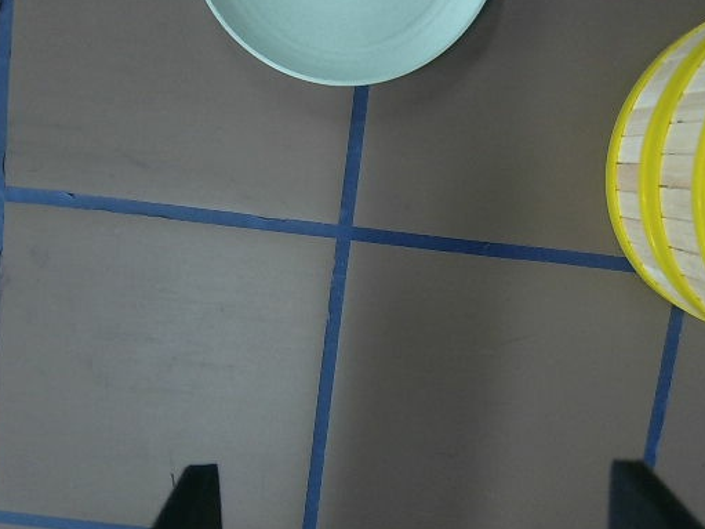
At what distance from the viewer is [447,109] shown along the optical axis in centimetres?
43.1

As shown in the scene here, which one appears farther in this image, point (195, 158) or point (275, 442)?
point (275, 442)

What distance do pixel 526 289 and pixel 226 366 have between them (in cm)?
22.0

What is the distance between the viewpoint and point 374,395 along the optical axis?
464mm

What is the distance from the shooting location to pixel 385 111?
0.432 m

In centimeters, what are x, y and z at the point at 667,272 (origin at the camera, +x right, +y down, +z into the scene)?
(19.2, 0.5, 38.6)

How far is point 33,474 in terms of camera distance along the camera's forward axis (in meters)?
0.477

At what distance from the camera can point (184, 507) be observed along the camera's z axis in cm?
12.7

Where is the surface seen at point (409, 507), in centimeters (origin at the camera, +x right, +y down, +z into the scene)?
(4.2, 17.9, 47.6)

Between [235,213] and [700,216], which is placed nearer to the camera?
[700,216]

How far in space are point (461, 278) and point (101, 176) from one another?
260 mm

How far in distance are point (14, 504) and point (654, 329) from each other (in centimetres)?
48.4

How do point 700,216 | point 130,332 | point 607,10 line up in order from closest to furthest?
point 700,216 < point 607,10 < point 130,332

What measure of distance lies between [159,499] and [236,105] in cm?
29.2

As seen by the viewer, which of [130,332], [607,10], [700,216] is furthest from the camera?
[130,332]

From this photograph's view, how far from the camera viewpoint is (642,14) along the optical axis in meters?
0.419

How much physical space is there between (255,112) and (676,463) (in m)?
0.394

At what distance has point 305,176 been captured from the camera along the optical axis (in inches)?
17.32

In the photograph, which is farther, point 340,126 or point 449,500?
point 449,500

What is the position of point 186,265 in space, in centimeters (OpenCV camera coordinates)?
(-11.6, 0.1, 45.1)

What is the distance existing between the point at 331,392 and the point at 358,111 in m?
0.200

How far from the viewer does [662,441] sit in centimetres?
46.5

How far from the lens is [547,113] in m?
0.430
